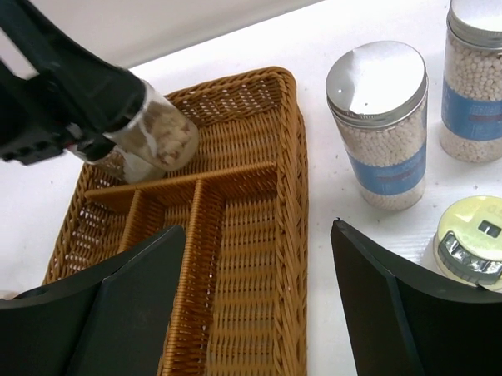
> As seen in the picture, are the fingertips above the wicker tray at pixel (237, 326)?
Yes.
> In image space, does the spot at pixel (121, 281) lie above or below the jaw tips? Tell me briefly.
In the image, the spot at pixel (121, 281) is below the jaw tips.
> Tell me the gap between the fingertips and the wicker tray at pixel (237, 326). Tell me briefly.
195 mm in a straight line.
